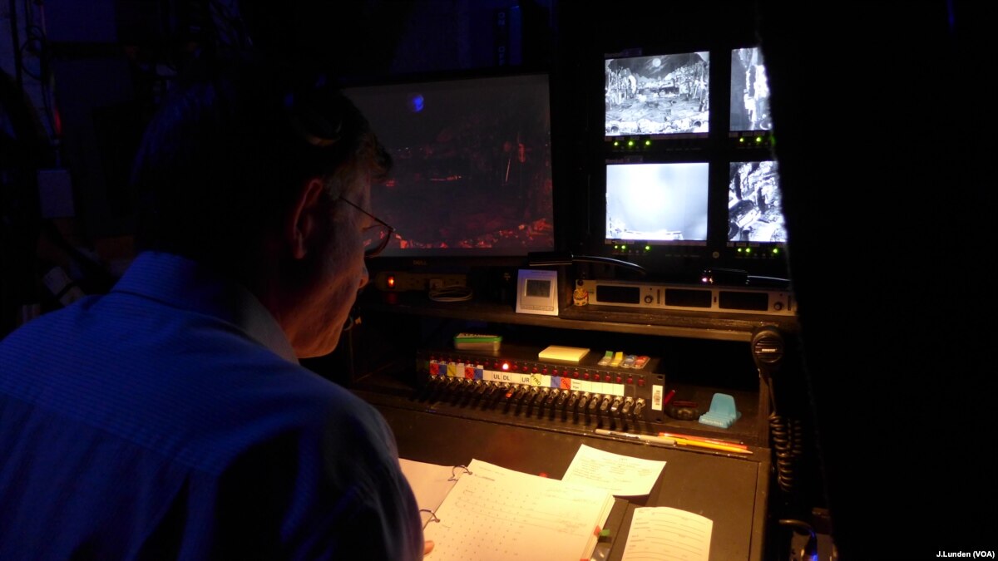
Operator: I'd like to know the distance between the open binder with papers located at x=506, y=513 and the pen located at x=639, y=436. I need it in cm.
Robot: 27.6
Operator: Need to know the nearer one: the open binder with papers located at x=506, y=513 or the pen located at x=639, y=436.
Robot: open binder with papers
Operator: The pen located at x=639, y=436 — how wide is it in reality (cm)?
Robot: 0.8
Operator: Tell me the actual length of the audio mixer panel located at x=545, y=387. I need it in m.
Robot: 0.404
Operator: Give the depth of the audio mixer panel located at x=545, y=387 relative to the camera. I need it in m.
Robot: 1.385
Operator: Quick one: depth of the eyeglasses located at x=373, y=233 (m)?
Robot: 1.383
